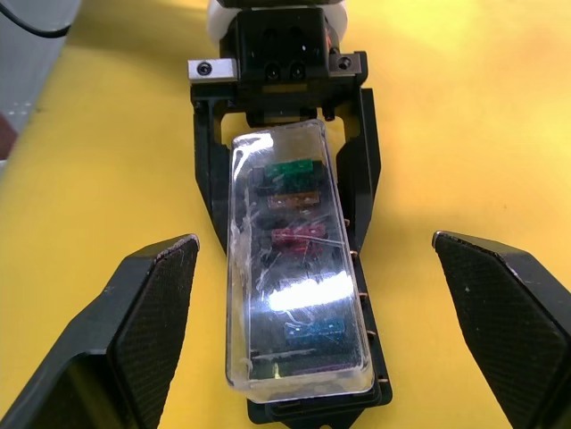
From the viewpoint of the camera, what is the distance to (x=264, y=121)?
6.82 inches

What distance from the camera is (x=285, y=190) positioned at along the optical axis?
132mm

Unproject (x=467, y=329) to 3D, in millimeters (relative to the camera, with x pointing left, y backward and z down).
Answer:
(-46, -87, 29)

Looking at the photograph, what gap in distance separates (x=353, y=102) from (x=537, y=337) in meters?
0.119

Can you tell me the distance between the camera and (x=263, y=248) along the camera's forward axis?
0.121 metres

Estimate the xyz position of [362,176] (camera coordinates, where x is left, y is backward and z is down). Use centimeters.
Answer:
(-3.3, -14.6, -1.5)

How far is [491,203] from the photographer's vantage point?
176 mm

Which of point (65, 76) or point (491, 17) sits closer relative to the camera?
point (65, 76)

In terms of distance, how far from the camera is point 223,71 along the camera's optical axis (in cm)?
13.9

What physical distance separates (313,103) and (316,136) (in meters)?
0.030

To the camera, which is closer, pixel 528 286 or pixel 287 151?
pixel 528 286

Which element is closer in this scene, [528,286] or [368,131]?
[528,286]

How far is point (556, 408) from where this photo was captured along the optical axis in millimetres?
60

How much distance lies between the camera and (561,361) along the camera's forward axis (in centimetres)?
5.7

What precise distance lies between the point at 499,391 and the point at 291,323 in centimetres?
5.4

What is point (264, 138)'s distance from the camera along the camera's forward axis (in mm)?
145

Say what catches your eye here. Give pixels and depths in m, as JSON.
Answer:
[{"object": "small fuses", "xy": [293, 167], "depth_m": 0.136}, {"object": "fuse box", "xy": [298, 295], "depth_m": 0.111}]

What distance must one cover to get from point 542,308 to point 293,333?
63 mm
